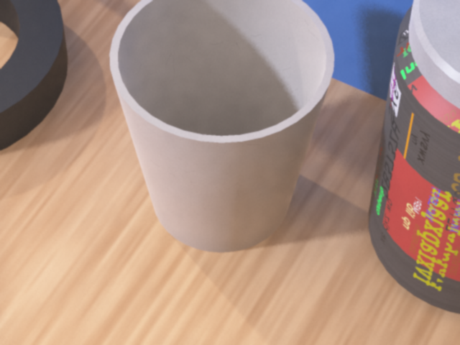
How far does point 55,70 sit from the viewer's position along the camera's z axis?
575mm

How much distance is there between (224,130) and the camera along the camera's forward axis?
56.4 centimetres

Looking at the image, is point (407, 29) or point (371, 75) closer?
point (407, 29)

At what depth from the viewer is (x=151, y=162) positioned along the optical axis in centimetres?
49.5

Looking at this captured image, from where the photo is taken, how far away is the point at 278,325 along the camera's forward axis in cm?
51.8

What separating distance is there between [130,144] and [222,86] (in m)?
0.054

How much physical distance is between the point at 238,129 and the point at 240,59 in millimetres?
39

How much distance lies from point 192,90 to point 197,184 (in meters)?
0.068

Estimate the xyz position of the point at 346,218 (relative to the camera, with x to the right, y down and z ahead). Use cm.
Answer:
(4.9, 2.0, 54.9)

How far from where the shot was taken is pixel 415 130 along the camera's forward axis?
0.453 m

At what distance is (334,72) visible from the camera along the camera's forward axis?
59.3 cm

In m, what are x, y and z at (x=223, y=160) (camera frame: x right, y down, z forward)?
(-0.002, -0.004, 0.471)

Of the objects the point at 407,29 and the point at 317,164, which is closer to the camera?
the point at 407,29

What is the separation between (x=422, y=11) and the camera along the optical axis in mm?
440

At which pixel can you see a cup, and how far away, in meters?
(221, 94), 0.550 meters

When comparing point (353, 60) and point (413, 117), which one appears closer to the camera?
point (413, 117)

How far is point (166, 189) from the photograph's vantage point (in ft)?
1.658

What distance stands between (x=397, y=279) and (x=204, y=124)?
10.8 cm
